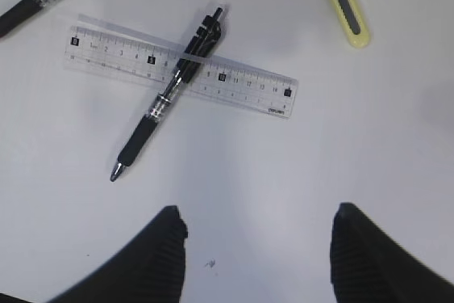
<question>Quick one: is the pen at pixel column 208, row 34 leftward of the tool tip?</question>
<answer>yes</answer>
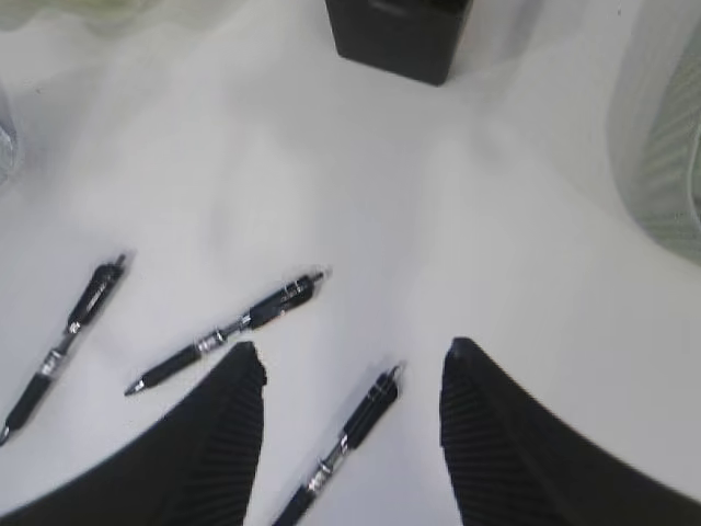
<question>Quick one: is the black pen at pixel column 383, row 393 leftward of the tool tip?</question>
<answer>no</answer>
